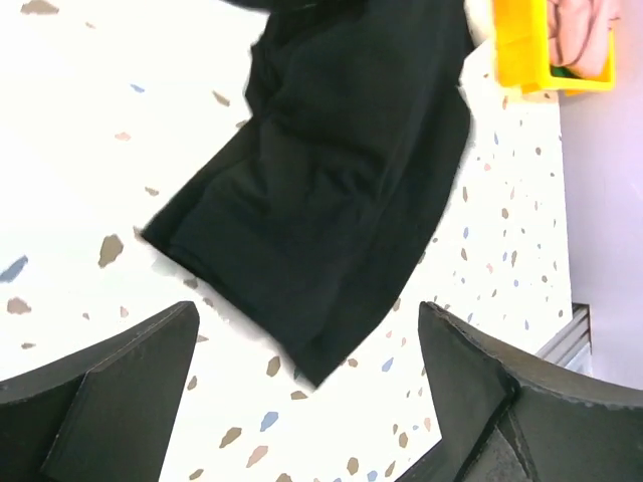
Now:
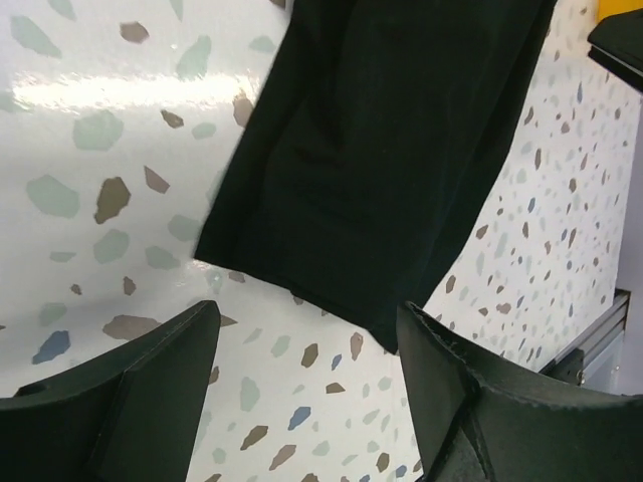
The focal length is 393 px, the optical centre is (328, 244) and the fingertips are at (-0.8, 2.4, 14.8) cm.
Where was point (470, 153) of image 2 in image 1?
[392, 195]
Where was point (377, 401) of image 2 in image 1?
[336, 409]
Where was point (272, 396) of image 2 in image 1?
[241, 400]
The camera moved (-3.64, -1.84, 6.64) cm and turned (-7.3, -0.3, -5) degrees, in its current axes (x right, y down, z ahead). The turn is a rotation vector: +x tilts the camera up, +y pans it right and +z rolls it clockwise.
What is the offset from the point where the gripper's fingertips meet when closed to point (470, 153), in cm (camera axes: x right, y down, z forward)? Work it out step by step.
Same point in image 1: (392, 195)
Lens distortion: small
Without the rotation = (392, 195) rotated by (7.3, 0.3, 5) degrees = (402, 149)
Parallax in x = 402 - 470 = -68 px
Pixels from centre = 402 - 328 = 74 px
Depth = (focal length · move right - pixels from centre · move ahead) / parallax = (393 · (-3.64) - 74 · 6.64) / (-68) = (-1430.52 - 491.36) / (-68) = -1921.88 / (-68) = 28.3 cm
Right of the camera = (x - centre x) · depth / focal length = (470 - 328) · 28.3 / 393 = 10.2 cm
Down from the camera = (y - centre y) · depth / focal length = (153 - 244) · 28.3 / 393 = -6.6 cm
From the fingertips = (right, down, depth) - fingertips = (10.2, -6.6, 28.3) - (-0.8, 2.4, 14.8) = (11.0, -9.0, 13.5) cm
Would closing now pinch that exact spot? no
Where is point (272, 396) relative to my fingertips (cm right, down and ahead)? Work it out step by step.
Same point in image 1: (241, 400)
Lens distortion: small
Without the rotation = (241, 400) rotated by (7.3, 0.3, 5) degrees = (236, 337)
Parallax in y = 337 - 396 = -59 px
Pixels from centre = 337 - 244 = 93 px
Depth = (focal length · move down - pixels from centre · move ahead) / parallax = (393 · (-1.84) - 93 · 6.64) / (-59) = (-723.12 - 617.52) / (-59) = -1340.64 / (-59) = 22.7 cm
Right of the camera = (x - centre x) · depth / focal length = (272 - 328) · 22.7 / 393 = -3.2 cm
Down from the camera = (y - centre y) · depth / focal length = (396 - 244) · 22.7 / 393 = 8.8 cm
From the fingertips = (right, down, depth) - fingertips = (-3.2, 8.8, 22.7) - (-0.8, 2.4, 14.8) = (-2.4, 6.4, 7.9) cm
Would closing now pinch that exact spot? no
